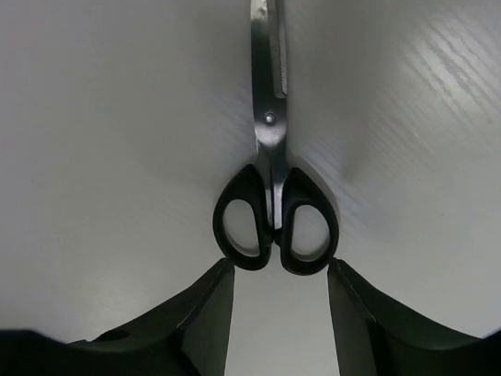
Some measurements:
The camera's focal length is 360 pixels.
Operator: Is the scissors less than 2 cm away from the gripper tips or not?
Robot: no
